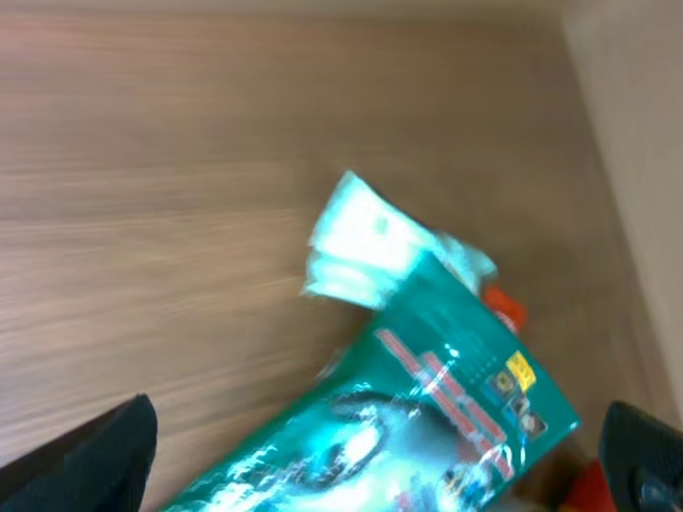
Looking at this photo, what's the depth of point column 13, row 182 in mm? 242 millimeters
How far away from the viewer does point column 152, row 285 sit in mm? 259 millimeters
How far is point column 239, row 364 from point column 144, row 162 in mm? 126 millimeters
